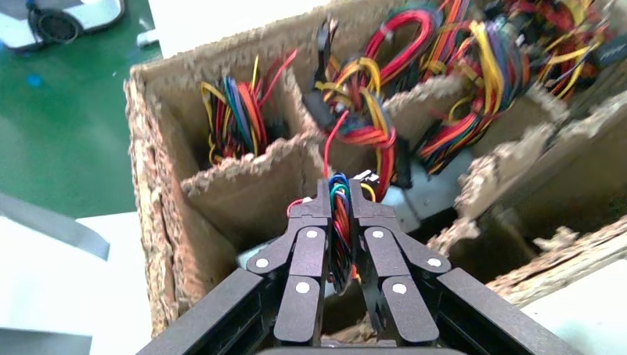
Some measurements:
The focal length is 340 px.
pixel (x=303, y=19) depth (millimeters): 295
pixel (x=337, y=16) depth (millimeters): 301
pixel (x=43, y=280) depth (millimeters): 704
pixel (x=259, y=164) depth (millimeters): 246
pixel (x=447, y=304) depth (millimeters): 90
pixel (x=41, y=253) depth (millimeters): 723
